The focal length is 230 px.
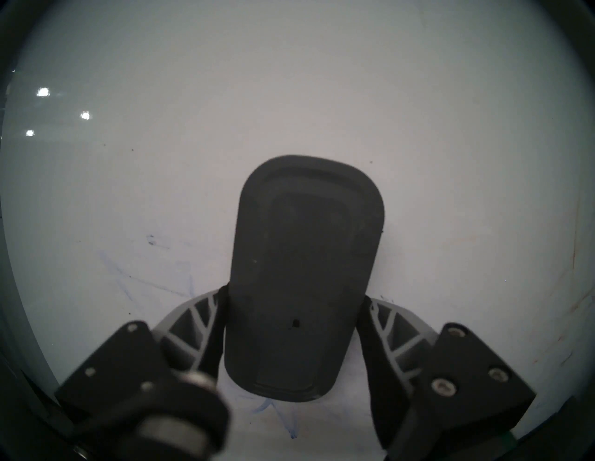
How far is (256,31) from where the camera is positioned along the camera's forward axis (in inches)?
3.60

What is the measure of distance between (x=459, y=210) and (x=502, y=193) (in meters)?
0.025

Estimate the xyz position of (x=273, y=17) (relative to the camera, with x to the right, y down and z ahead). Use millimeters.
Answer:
(-10, -97, 89)

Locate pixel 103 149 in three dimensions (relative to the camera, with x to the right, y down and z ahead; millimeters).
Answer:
(-110, -45, 112)

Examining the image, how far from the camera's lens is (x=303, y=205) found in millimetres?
84

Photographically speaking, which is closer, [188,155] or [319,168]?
[319,168]

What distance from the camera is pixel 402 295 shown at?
4.48 inches

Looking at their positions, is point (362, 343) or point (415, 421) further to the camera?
point (362, 343)

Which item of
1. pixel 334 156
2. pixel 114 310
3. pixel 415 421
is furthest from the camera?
pixel 114 310

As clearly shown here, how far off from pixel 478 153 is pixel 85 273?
0.243 m

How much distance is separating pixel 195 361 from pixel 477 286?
13.5 cm

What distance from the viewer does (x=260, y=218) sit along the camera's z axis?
0.086 metres

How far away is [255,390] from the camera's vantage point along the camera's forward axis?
0.364 feet

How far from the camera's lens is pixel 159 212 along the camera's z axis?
0.117m

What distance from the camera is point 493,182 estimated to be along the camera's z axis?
0.096 m

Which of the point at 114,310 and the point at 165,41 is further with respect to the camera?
the point at 114,310

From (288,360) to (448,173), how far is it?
116mm

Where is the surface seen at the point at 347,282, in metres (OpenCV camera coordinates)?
(0.022, 0.022, 0.093)

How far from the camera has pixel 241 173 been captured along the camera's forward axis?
10.8cm

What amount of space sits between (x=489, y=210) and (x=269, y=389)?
0.144 meters

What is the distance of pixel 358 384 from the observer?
0.131 metres

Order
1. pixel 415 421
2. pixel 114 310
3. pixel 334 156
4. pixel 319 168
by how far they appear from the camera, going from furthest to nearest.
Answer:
1. pixel 114 310
2. pixel 334 156
3. pixel 319 168
4. pixel 415 421

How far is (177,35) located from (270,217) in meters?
0.106
